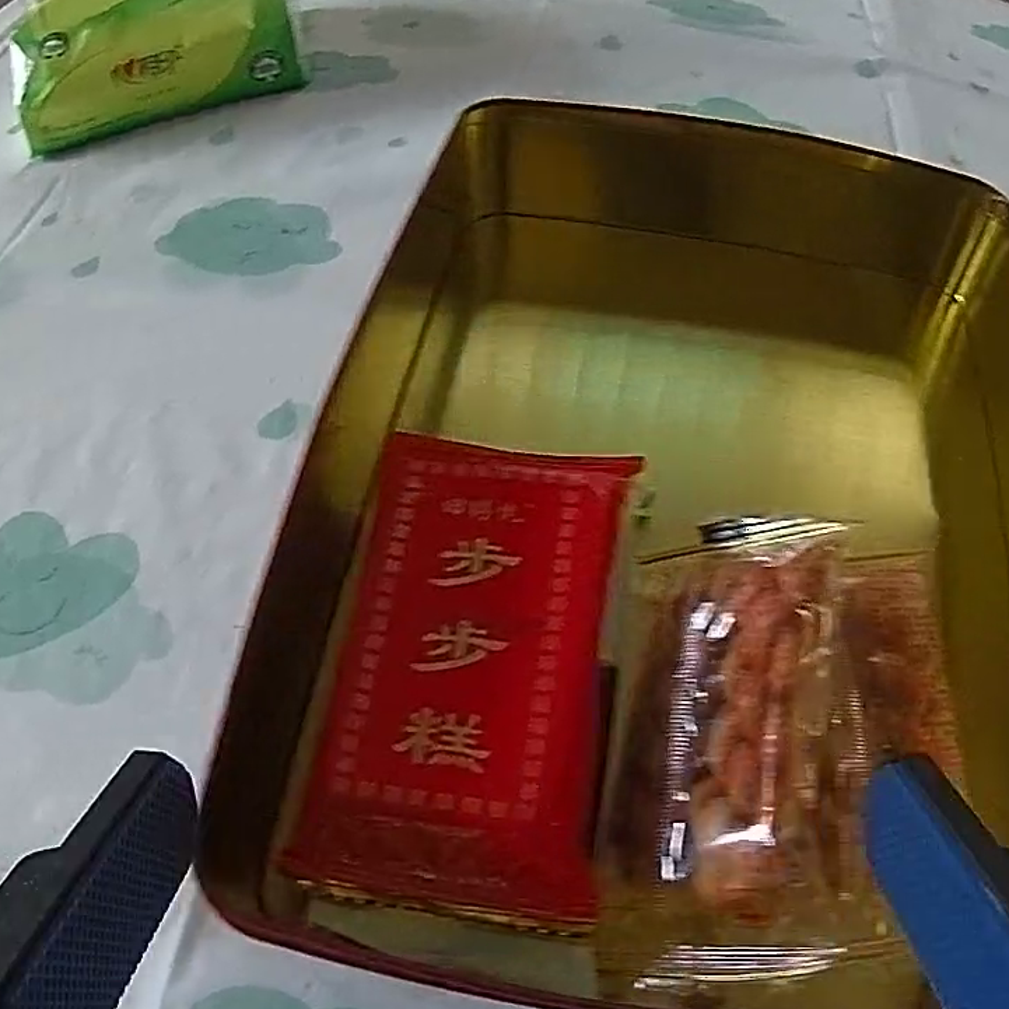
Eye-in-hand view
When shrinking the frame from the left edge only, which survives the crop longest, the red packet at [454, 778] or the green tissue pack?
Options: the red packet | the green tissue pack
the red packet
Does the right side of the frame lie nearer to the green tissue pack than the left side does?
Options: yes | no
no
Would the red packet at [454, 778] need a longer hook than the green tissue pack to pull it in to the camera?
Options: no | yes
no
A rope from the camera is just long enough to reach the green tissue pack. Would it reach the red packet at [454, 778] too?
Options: yes | no
yes
